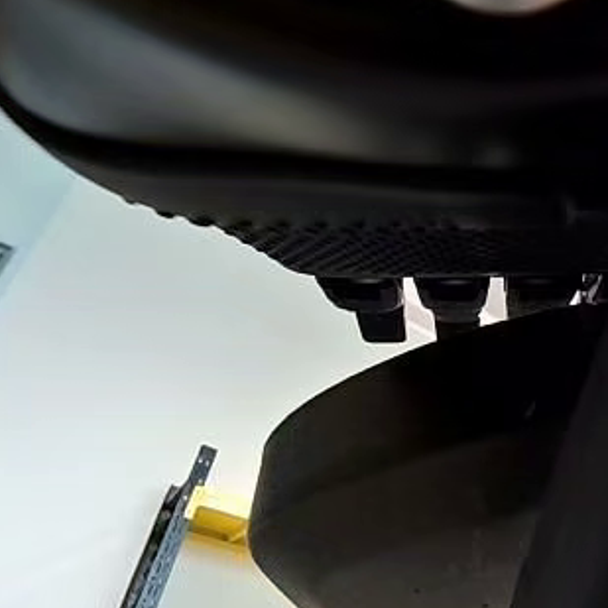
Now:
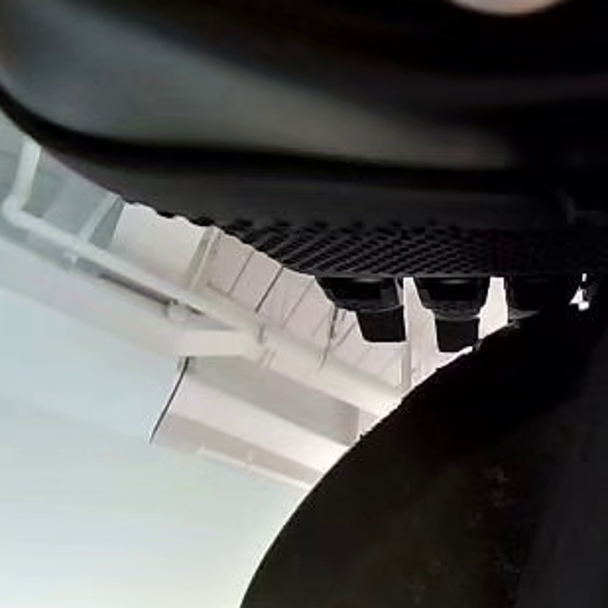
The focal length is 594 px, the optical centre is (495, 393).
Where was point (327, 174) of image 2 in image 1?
on the gripper
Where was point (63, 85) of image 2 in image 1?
on the gripper
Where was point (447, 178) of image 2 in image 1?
on the gripper
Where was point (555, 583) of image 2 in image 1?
on the gripper
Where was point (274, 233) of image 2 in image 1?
on the gripper
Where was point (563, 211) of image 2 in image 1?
on the gripper
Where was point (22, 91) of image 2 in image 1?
on the gripper
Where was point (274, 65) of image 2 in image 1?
on the gripper
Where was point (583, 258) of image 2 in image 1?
on the gripper
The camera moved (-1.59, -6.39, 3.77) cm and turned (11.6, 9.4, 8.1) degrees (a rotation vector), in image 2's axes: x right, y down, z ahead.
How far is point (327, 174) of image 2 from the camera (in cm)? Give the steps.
Same point in image 1: it moves with the camera, so can't triangulate
Depth ≈ 6.1 cm
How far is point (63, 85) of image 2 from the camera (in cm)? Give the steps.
Same point in image 1: it moves with the camera, so can't triangulate
Depth ≈ 5.5 cm
